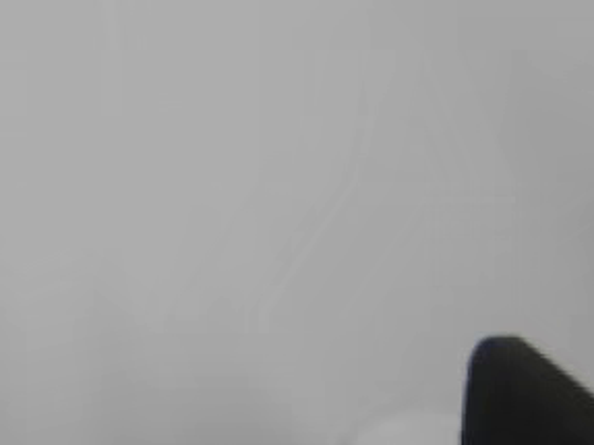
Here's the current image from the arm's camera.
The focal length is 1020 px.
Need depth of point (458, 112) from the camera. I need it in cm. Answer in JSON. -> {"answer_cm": 42.5}
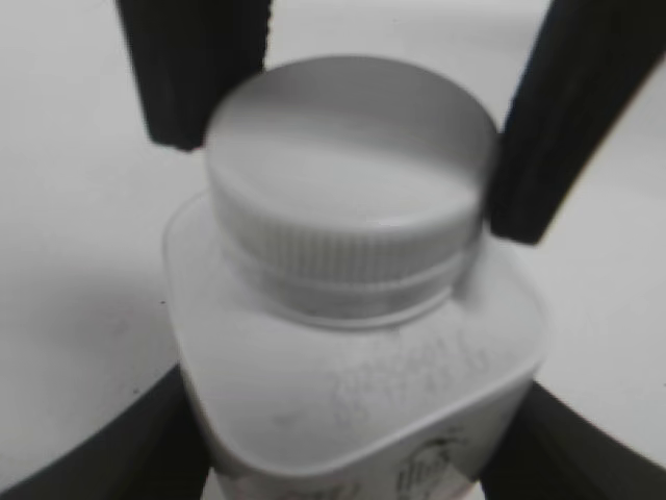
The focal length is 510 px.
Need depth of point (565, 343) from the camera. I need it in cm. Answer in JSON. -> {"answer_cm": 17.9}
